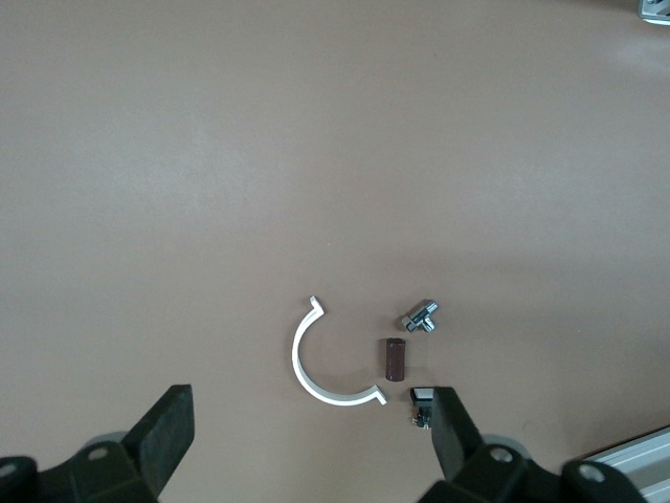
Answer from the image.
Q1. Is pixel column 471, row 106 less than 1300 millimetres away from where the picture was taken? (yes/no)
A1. yes

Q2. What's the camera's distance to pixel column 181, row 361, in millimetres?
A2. 618 millimetres

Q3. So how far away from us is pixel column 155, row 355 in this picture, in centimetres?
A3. 61.5 centimetres

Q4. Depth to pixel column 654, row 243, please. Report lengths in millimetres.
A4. 641 millimetres

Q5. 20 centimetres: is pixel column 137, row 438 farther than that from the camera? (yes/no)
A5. no

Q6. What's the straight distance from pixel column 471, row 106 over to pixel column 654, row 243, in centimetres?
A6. 37.0 centimetres

